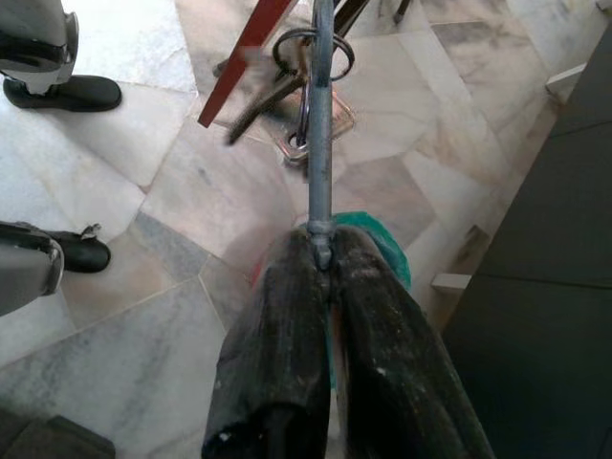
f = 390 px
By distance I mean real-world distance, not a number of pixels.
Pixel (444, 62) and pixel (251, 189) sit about 63 cm from each other.
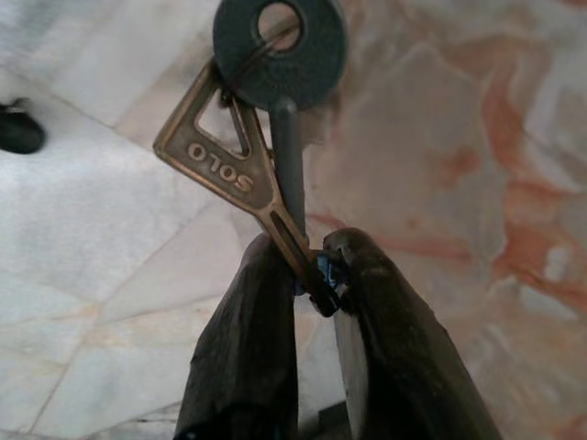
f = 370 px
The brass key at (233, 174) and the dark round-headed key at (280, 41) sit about 3 cm from each other.
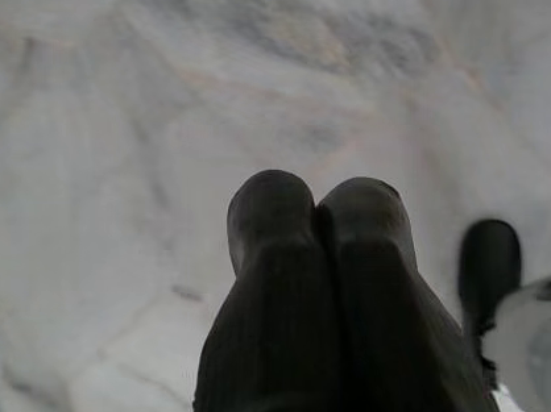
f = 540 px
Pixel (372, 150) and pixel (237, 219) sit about 55 cm from each other.
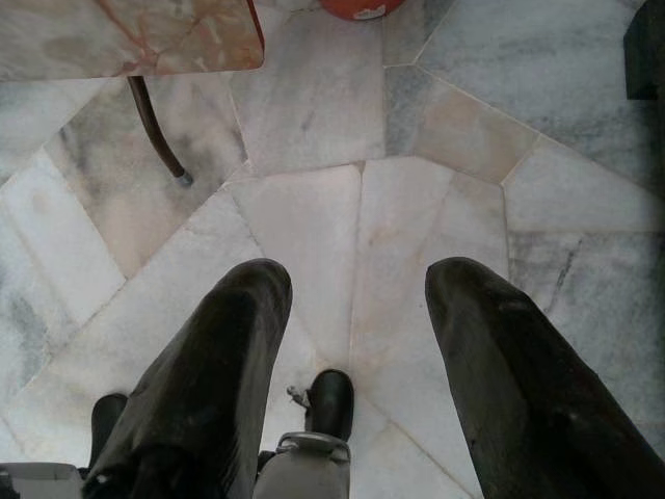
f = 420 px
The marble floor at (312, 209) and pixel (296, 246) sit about 7 cm from each other.
